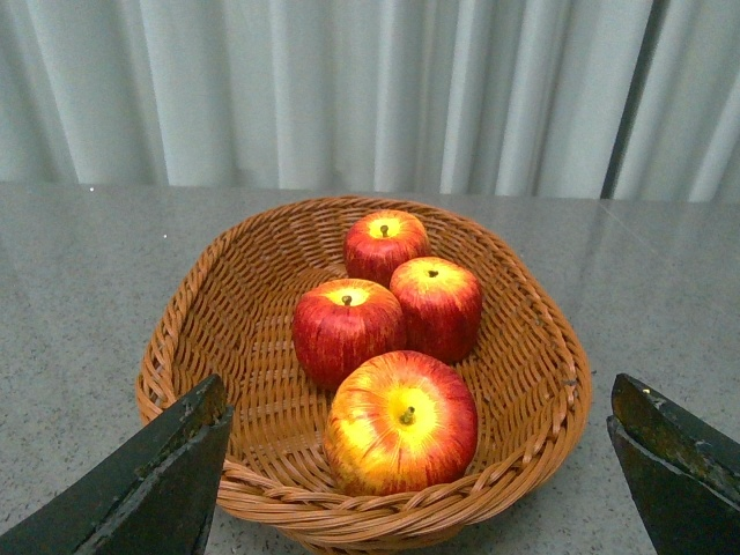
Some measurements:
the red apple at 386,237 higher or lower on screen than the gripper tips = higher
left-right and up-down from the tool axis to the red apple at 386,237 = 0.5 cm to the right / 7.7 cm down
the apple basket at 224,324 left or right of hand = left
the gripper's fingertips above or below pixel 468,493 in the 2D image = above
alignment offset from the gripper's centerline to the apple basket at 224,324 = 11.0 cm to the left / 11.6 cm down
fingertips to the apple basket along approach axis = 18.9 cm
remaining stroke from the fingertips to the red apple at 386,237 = 24.8 cm
